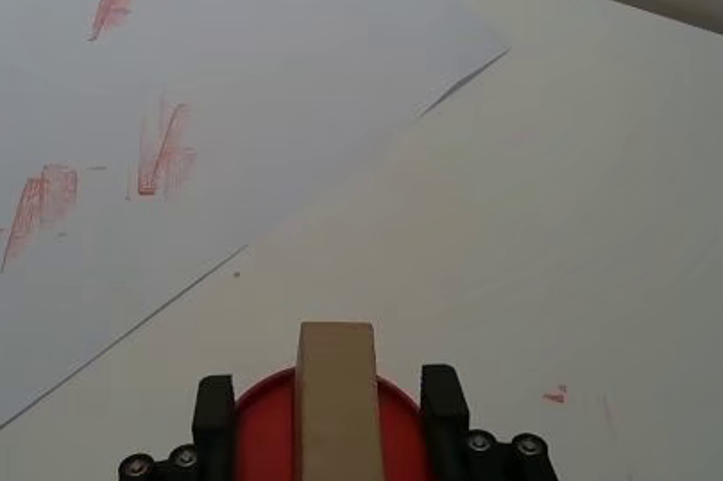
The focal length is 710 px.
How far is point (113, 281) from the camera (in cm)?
23.0
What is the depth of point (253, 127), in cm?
27.6
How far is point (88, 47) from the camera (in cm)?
29.7
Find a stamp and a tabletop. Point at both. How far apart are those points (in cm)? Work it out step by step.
Stamp: pixel (337, 428), depth ≈ 14.7 cm
Tabletop: pixel (668, 197), depth ≈ 27.1 cm
Difference in the image plane ≈ 14.2 cm
Depth difference = 27.1 − 14.7 = 12.4 cm
Distance = √(difference in the image plane² + depth difference²) = √(14.2² + 12.4²) = 18.9 cm
